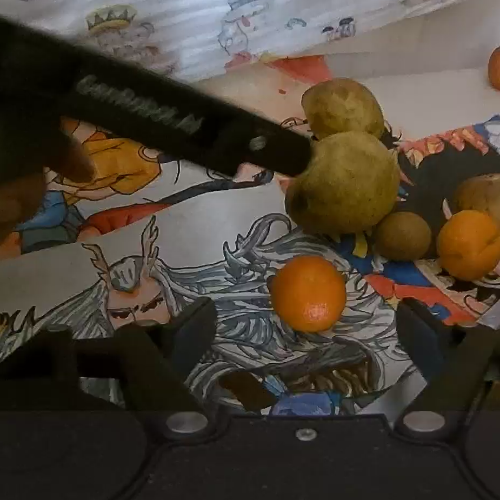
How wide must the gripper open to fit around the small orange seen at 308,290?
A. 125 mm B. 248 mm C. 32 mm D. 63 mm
C.
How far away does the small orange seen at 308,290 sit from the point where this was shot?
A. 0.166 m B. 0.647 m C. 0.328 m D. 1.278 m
A.
